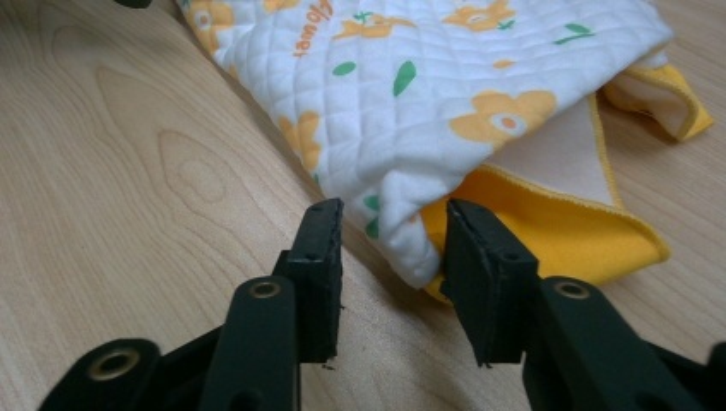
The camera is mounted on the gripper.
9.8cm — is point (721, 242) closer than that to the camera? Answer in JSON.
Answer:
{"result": false}
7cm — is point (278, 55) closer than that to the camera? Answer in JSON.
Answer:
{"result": false}
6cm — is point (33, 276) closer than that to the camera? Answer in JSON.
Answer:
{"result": false}
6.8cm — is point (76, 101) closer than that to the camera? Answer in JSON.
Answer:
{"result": false}
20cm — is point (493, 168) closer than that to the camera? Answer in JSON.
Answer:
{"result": true}
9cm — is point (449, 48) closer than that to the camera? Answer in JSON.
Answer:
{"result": false}
